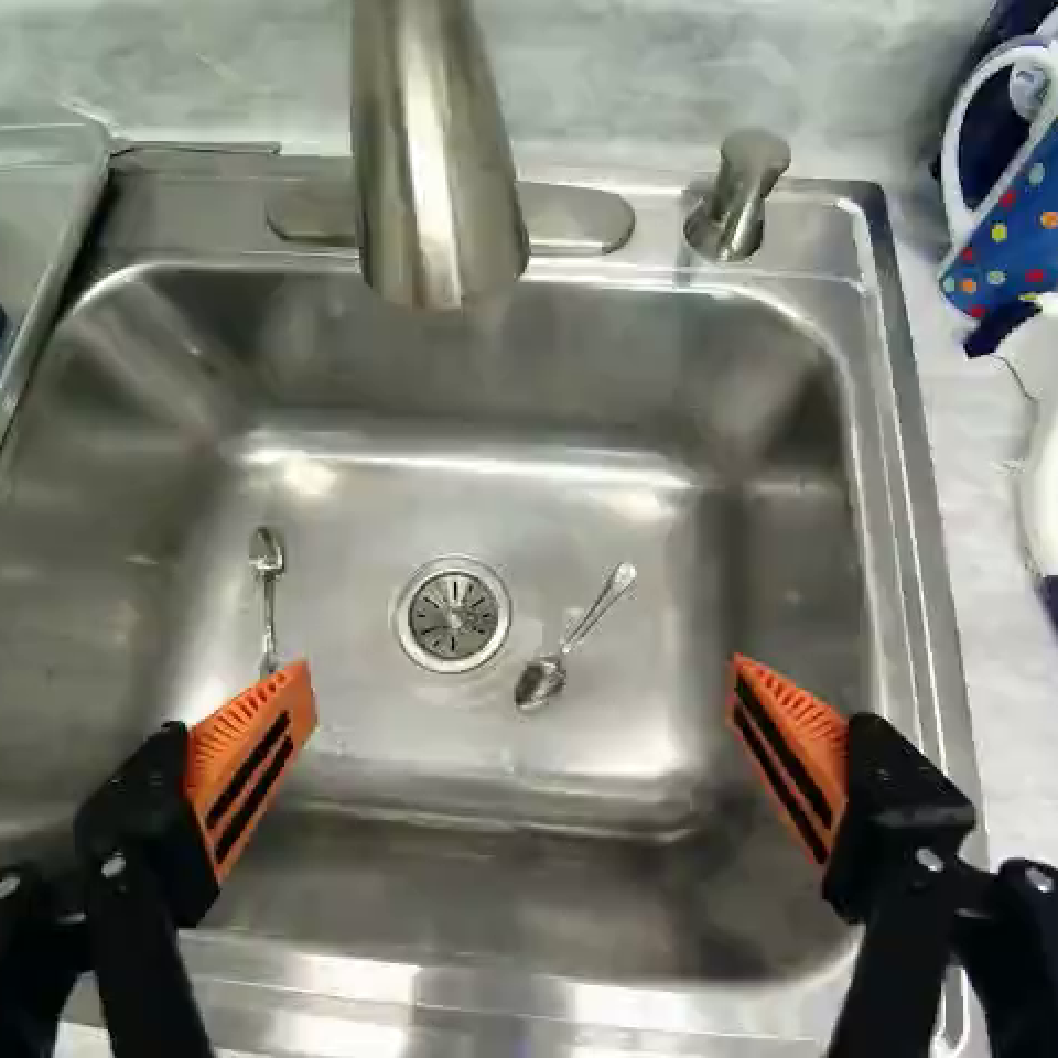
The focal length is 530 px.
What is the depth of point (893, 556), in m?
0.30
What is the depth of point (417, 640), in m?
0.51
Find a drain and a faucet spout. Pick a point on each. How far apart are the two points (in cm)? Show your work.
Drain: at (455, 605), depth ≈ 51.5 cm
Faucet spout: at (444, 241), depth ≈ 14.8 cm
Gap in the image plane ≈ 14.6 cm
Depth gap = 51.5 - 14.8 = 36.7 cm
Distance = √(gap in the image plane² + depth gap²) = √(14.6² + 36.7²) = 39.5 cm
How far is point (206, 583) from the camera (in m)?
0.50
